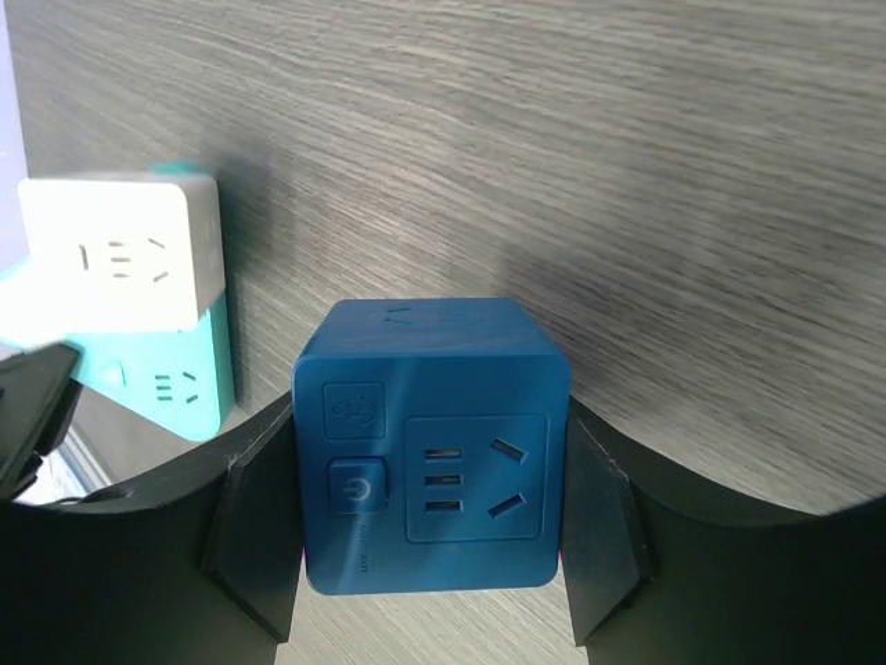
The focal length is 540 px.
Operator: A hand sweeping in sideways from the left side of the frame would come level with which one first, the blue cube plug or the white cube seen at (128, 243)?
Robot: the white cube
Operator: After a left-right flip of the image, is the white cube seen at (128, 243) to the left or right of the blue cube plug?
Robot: right
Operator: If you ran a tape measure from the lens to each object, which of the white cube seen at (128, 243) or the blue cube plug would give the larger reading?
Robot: the white cube
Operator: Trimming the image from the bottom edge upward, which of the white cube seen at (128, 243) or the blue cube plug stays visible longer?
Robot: the white cube
